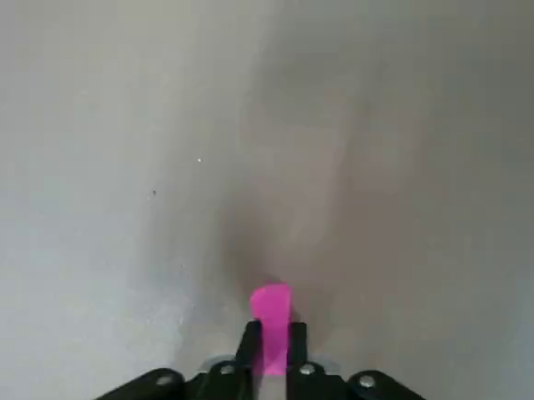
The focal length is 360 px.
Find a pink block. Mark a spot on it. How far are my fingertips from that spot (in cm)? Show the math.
Where the fingertips would meet: pixel (277, 341), depth ≈ 15.6 cm
Pink block: pixel (271, 299), depth ≈ 14.9 cm
Forward = object depth − fingertip depth = 14.9 − 15.6 = -0.7 cm
Right of the fingertips ≈ -0.2 cm
Down from the fingertips ≈ -2.0 cm
Straight-line distance = √(forward² + right² + down²) = √((-0.7)² + (-0.2)² + (-2.0)²) = 2.1 cm
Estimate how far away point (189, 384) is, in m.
0.109
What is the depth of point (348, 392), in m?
0.104
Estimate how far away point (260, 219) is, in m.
0.152
